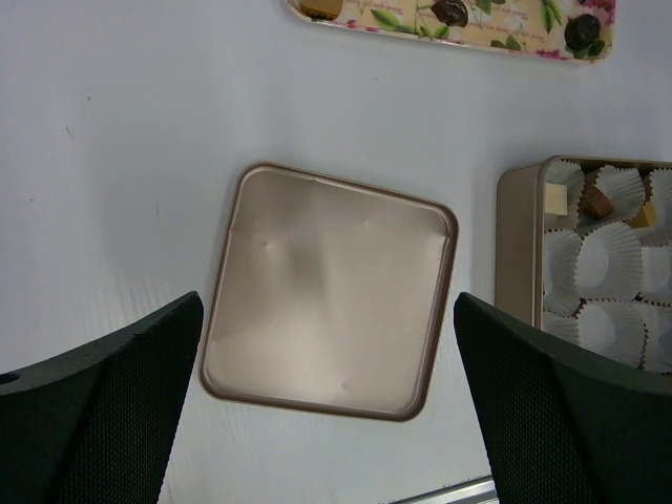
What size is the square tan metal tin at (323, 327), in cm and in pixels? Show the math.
Actual size ≈ 18.9 cm
Opposite edges: (307, 410), (353, 183)
Size in pixels = √((353 - 307)² + (410 - 183)²) = 232 px
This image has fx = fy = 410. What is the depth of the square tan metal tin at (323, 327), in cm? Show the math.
Depth = focal length · actual size / size in pixels = 410 · 18.9 / 232 = 33.4 cm
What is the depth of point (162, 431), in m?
0.115
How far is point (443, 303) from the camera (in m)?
0.356
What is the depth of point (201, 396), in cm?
31.8
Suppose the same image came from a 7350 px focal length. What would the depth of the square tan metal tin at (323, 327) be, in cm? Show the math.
Depth = focal length · actual size / size in pixels = 7350 · 18.9 / 232 = 598.8 cm
